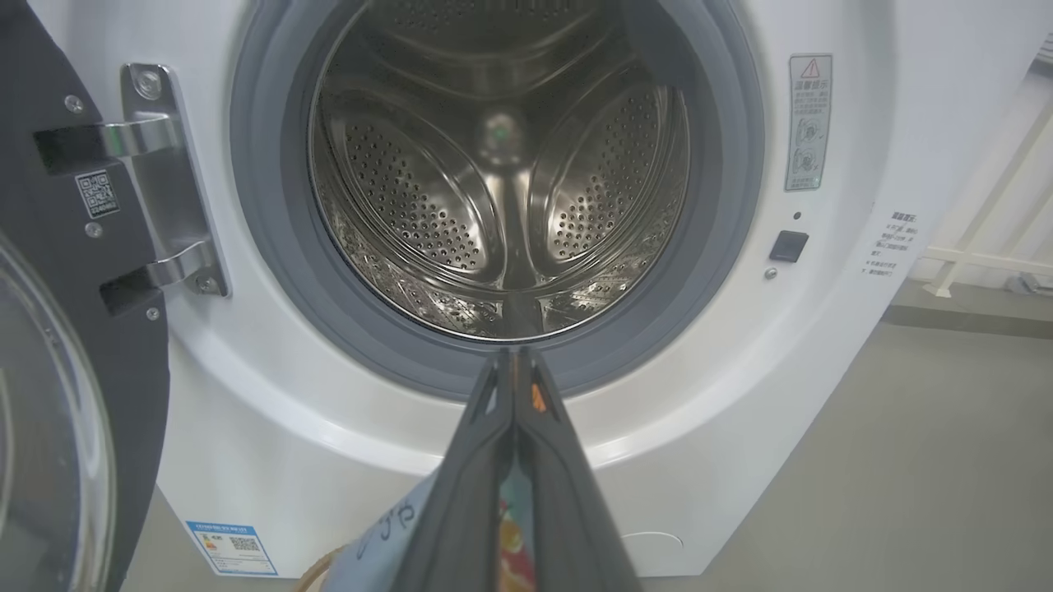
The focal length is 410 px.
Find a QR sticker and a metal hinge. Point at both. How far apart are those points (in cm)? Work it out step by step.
QR sticker: pixel (93, 182), depth ≈ 18.1 cm
Metal hinge: pixel (144, 138), depth ≈ 19.2 cm
Gap in the image plane ≈ 2.8 cm
Depth gap = 19.2 − 18.1 = 1.1 cm
Total distance = √(gap in the image plane² + depth gap²) = √(2.8² + 1.1²) = 3.0 cm
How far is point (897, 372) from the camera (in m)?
0.993
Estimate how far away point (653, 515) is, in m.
0.412
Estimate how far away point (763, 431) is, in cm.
35.6
